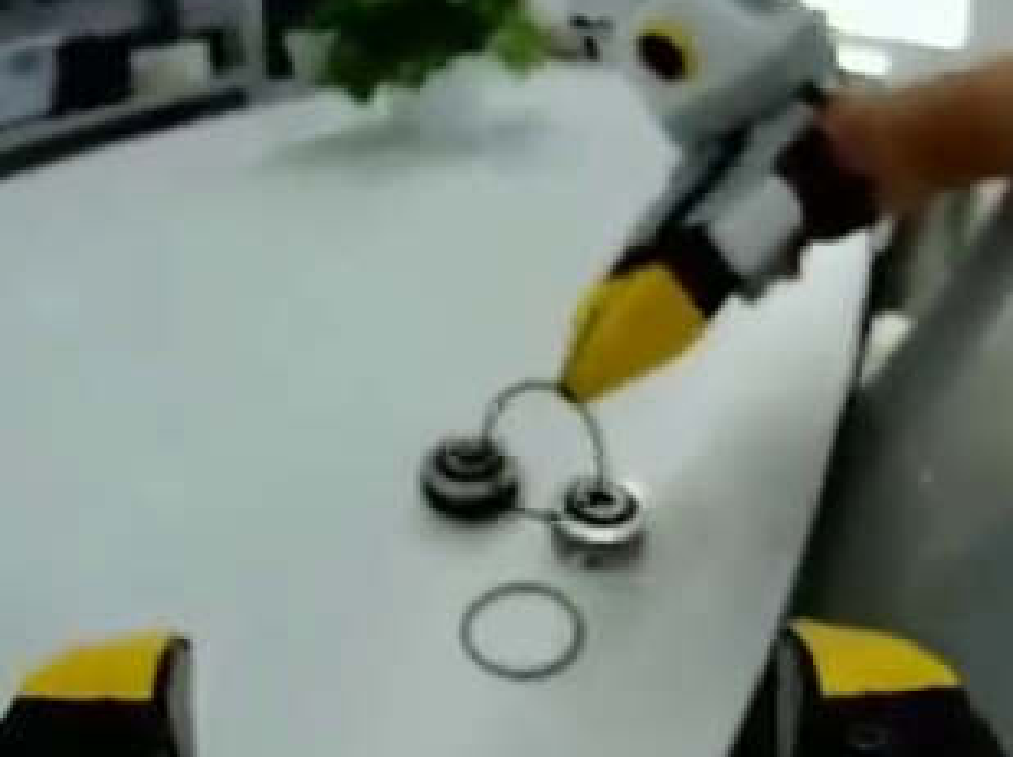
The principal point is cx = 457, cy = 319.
Where in 3D space is the small metal wheel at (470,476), relative to the camera? Use the camera axes x right, y down, z forward and give the answer in cm.
0.1, 6.7, 29.0

Provide the 3D position vector of the green plant in the camera's frame, axes x right, y down, z forward, in cm.
-9.3, -39.2, 85.1

